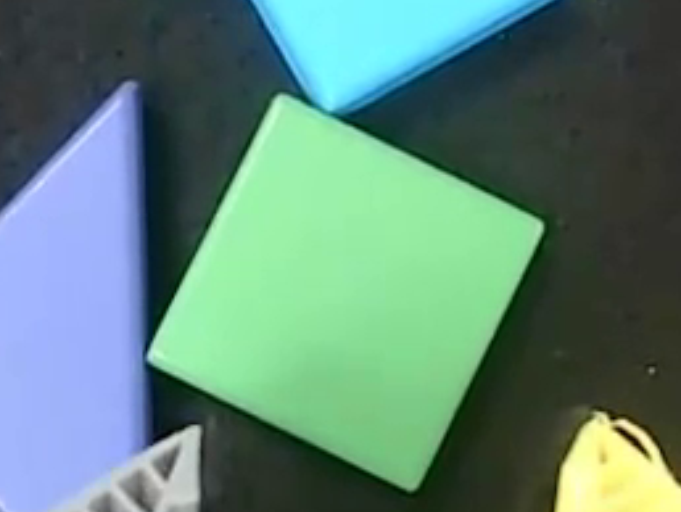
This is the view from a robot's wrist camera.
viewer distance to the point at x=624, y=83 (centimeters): 14.9
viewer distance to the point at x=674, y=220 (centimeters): 14.8
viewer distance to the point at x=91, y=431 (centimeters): 13.4
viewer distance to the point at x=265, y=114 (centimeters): 14.7
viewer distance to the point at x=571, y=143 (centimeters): 14.8
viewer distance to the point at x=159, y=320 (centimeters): 14.4
